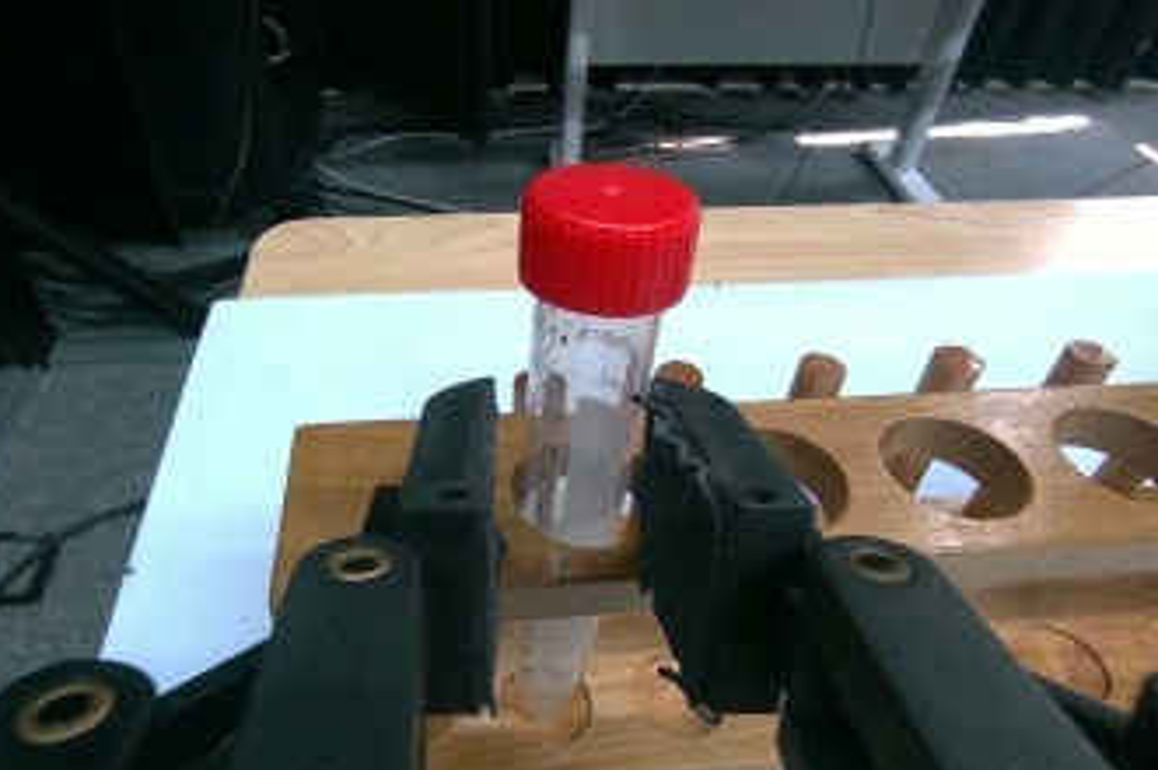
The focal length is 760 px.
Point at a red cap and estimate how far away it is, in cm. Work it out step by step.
Position in the image: (610, 218)
Opposite edges: (523, 233), (694, 247)
Apparent size = √((694 − 523)² + (247 − 233)²) = 172 px
Real size ≈ 1.7 cm
Distance from the camera = focal length × real size / apparent size = 760 × 1.7 / 172 = 7.5 cm
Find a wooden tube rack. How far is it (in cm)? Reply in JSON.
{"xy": [1096, 568], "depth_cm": 11.7}
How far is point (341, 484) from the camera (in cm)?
11.7
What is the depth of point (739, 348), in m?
0.279
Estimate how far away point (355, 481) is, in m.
0.116
